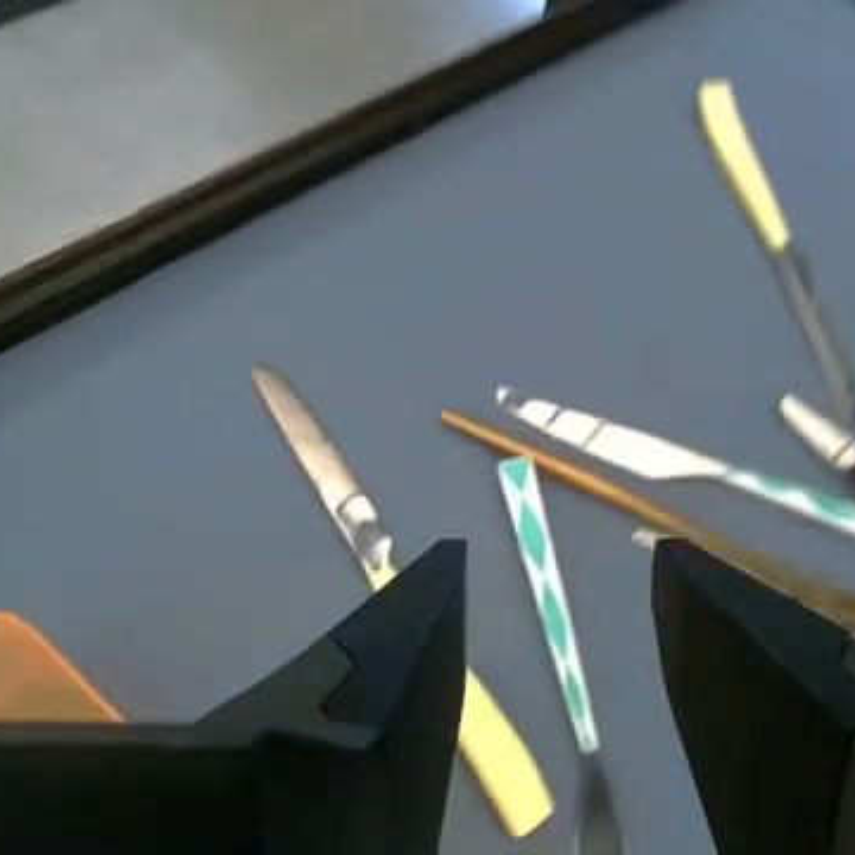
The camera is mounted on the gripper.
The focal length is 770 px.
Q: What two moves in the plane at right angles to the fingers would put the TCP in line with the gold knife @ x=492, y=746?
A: left 8 millimetres, down 149 millimetres
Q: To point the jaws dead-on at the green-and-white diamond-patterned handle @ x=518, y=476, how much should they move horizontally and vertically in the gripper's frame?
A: right 3 millimetres, down 73 millimetres
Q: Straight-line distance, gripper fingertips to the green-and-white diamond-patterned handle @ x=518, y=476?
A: 219 millimetres
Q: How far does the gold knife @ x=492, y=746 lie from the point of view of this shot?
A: 283 millimetres
